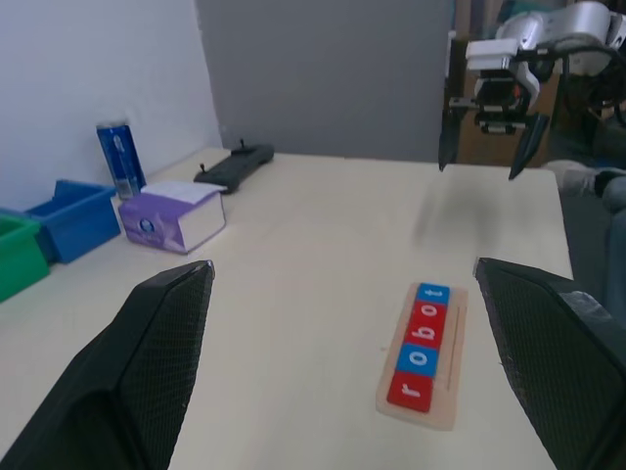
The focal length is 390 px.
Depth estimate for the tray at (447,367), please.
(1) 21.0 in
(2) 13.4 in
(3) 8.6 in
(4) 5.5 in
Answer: (2) 13.4 in
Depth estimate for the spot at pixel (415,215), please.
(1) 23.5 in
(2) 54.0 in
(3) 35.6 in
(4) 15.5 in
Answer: (1) 23.5 in
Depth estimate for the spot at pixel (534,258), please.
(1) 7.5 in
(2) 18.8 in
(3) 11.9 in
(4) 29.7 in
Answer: (2) 18.8 in
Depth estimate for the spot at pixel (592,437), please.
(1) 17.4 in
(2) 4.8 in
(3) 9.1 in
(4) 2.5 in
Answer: (4) 2.5 in
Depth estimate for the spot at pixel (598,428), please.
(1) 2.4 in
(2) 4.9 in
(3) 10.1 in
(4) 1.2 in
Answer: (1) 2.4 in
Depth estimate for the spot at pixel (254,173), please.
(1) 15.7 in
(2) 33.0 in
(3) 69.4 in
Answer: (2) 33.0 in
